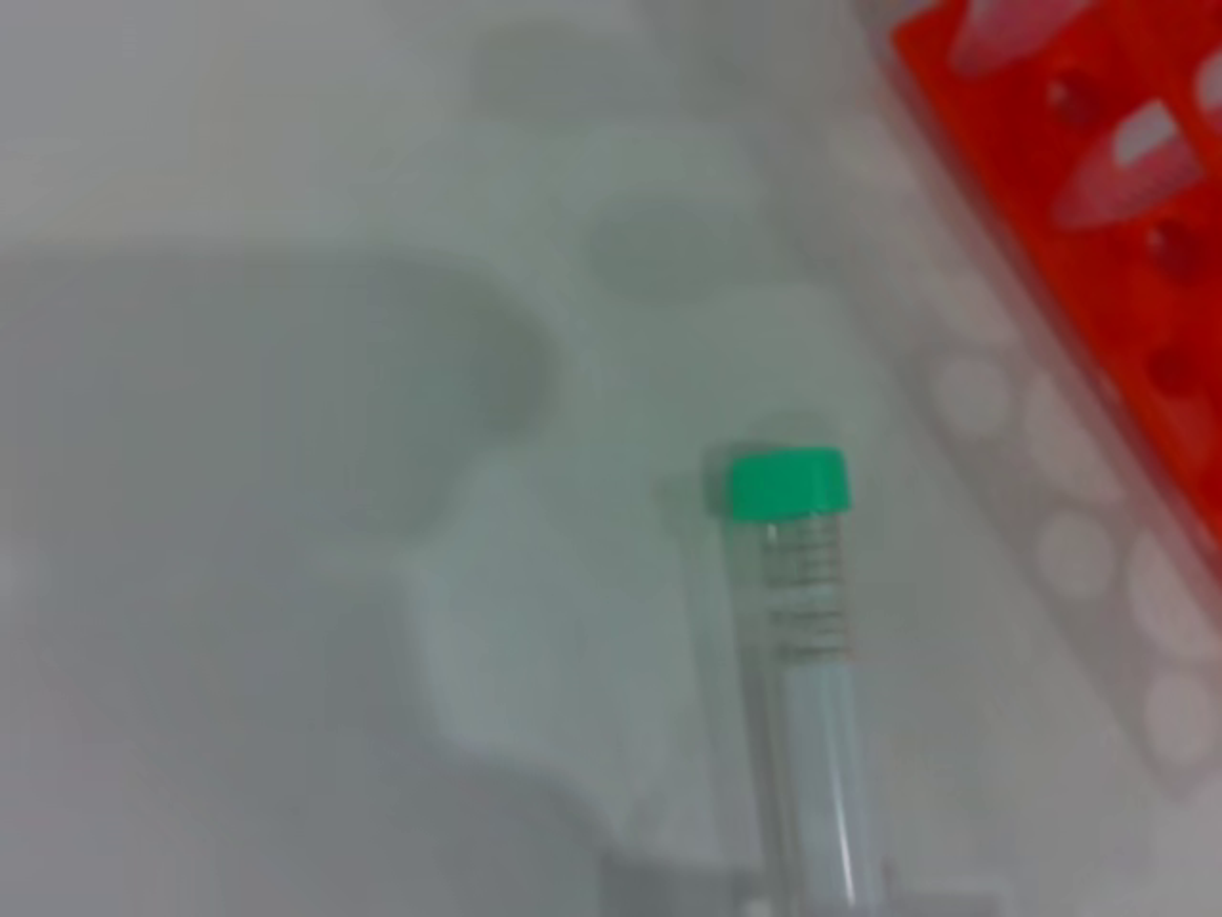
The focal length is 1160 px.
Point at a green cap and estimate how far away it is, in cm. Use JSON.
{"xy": [783, 486], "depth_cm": 20.6}
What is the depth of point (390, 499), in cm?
20.0
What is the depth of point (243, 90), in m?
0.205
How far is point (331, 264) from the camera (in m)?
0.204
